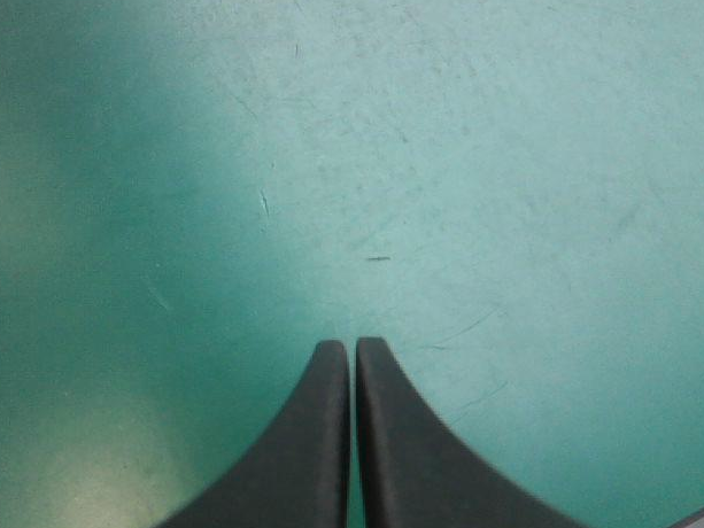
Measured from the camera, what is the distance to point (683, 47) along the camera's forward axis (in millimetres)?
236

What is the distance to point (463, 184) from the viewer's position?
0.224 meters

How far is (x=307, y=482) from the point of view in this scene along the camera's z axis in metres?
0.070

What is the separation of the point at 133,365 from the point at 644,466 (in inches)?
7.21

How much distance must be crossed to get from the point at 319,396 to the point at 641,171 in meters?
0.187

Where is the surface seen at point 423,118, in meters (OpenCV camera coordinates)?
(0.029, -0.059, 0.229)

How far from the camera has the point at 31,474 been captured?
0.663 ft

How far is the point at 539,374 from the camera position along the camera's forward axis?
0.685 feet

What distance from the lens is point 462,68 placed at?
0.234 meters

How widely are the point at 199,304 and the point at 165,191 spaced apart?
0.157ft

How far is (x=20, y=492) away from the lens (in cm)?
20.1

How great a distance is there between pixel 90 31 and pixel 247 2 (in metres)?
0.068

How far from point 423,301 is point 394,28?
0.117 meters

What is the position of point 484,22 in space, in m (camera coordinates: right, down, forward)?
(0.056, -0.103, 0.238)

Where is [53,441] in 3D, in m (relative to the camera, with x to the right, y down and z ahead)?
(-0.105, 0.062, 0.204)

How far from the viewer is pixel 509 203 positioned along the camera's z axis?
0.222 m

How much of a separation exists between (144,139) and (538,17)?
0.172 metres

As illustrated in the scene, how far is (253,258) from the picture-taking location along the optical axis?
8.55 inches
